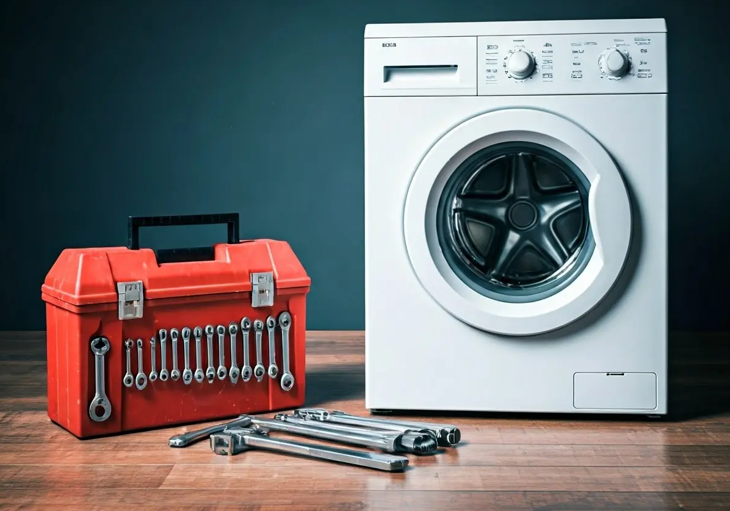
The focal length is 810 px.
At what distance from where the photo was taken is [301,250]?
3198 millimetres

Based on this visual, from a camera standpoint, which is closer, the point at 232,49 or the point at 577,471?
the point at 577,471

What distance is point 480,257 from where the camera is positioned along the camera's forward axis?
77.9 inches

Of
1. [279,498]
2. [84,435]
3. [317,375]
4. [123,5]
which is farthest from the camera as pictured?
[123,5]

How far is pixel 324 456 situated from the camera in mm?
1619

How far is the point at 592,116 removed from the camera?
187 cm

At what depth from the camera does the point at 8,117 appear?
314cm

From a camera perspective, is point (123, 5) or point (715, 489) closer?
point (715, 489)

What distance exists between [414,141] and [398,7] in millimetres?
1365

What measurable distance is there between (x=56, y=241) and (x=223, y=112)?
32.4 inches

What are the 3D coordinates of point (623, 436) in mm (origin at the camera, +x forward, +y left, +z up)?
(1794, -571, -399)

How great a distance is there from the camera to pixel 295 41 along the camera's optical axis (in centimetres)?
314

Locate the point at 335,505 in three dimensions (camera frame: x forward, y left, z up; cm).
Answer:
(139, 5, -43)

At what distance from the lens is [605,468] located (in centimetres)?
158

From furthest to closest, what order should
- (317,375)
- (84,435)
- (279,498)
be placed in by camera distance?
(317,375) → (84,435) → (279,498)

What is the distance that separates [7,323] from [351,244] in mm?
1387

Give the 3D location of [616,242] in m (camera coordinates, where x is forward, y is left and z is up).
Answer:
(1.84, -0.57, 0.03)

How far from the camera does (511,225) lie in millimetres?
1970

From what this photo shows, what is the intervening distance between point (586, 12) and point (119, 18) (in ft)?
5.86

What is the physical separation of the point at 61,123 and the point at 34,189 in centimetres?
28

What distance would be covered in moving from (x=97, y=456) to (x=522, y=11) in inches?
89.2

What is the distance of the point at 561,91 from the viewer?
187cm

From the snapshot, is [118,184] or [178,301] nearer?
[178,301]
